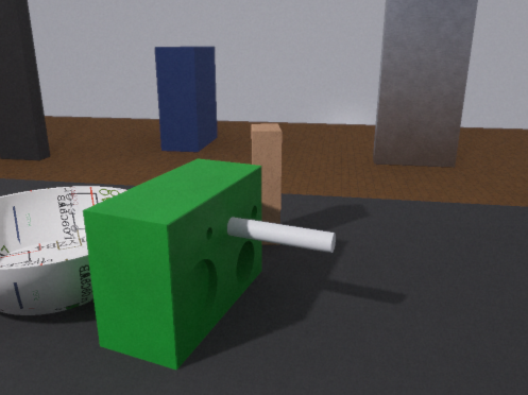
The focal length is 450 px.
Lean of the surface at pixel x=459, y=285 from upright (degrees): 90
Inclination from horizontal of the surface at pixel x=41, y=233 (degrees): 50
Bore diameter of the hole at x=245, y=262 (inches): 1
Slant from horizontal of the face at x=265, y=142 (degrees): 90
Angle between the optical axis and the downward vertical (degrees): 71
